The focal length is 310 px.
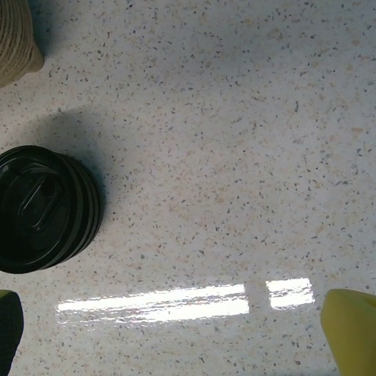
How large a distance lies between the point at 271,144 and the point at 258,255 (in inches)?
3.42

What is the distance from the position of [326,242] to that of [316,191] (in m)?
0.04

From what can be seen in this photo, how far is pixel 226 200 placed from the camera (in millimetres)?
245

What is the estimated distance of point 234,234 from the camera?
0.25m

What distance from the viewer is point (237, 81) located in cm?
23.7

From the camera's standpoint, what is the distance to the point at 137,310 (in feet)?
0.86

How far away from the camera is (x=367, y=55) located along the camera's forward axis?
22.4 centimetres

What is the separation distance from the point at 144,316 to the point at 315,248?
151mm

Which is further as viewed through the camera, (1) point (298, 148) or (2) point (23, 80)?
(2) point (23, 80)

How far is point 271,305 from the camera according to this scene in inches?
9.73

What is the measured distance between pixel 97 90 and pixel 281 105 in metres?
0.15

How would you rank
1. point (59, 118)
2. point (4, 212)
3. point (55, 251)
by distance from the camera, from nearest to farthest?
1. point (55, 251)
2. point (4, 212)
3. point (59, 118)

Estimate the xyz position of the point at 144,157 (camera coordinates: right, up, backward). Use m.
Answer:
(-0.036, 0.025, -0.250)

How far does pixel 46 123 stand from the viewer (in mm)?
259

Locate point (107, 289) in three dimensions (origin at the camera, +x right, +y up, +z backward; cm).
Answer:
(-7.1, -8.9, -26.4)

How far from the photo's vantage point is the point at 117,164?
25.4 centimetres

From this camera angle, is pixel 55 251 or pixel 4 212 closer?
pixel 55 251
